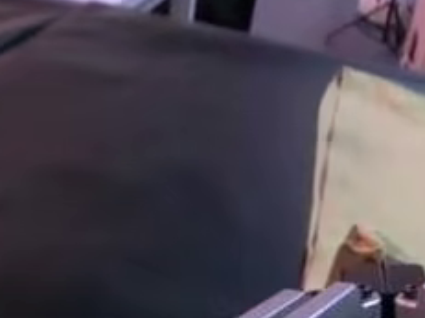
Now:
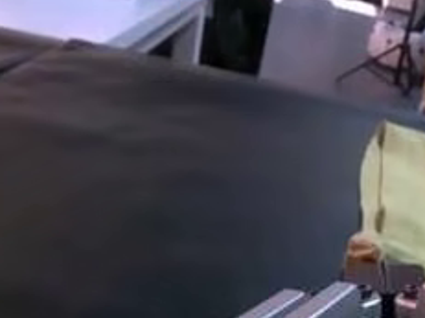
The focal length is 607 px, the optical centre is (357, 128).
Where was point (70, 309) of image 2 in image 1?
[118, 182]
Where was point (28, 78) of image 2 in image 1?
[60, 34]
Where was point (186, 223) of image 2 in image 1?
[191, 135]
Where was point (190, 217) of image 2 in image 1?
[193, 132]
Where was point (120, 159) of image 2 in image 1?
[140, 92]
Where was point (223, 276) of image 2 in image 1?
[217, 167]
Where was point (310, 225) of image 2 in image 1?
[279, 138]
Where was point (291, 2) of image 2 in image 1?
out of view
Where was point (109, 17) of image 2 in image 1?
out of view
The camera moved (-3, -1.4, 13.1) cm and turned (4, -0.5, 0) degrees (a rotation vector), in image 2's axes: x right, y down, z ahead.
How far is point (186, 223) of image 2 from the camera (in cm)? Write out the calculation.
Match in image 1: (191, 135)
Lens distortion: small
Without the rotation = (191, 135) rotated by (-4, 0.5, 0) degrees = (196, 177)
Shift in y = 177 − 223 = -46 px
Pixels from centre = 177 − 128 = 49 px
Depth = (focal length × move down − pixels from centre × move ahead) ÷ shift = (607 × (-1.4) − 49 × 13.1) ÷ (-46) = (-849.8 − 641.9) ÷ (-46) = -1491.7 ÷ (-46) = 32.4 cm
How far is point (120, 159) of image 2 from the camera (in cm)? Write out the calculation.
Match in image 1: (140, 92)
Lens distortion: small
Without the rotation = (140, 92) rotated by (-4, 0.5, 0) degrees = (146, 134)
Shift in x = 146 − 120 = 26 px
Pixels from centre = 146 − 357 = -211 px
Depth = (focal length × move right − pixels from centre × move ahead) ÷ shift = (607 × (-3) − (-211) × 13.1) ÷ 26 = (-1821 − (-2764.1)) ÷ 26 = 943.1 ÷ 26 = 36.3 cm
